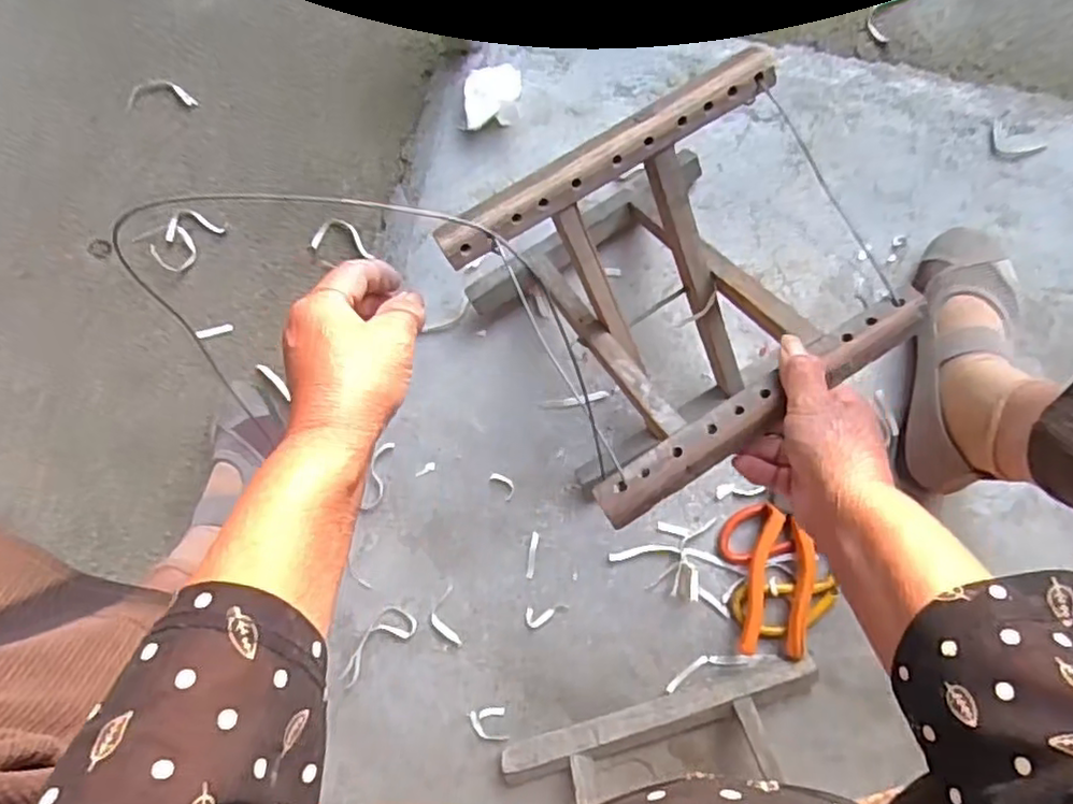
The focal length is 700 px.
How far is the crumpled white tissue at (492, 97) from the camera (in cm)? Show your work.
Opposite edges: (502, 63), (502, 126)
Actual size ≈ 5.9 cm
Size in the image = 126 − 63 = 63 px
Depth = focal length × actual size / size in the image = 700 × 5.9 / 63 = 65.6 cm
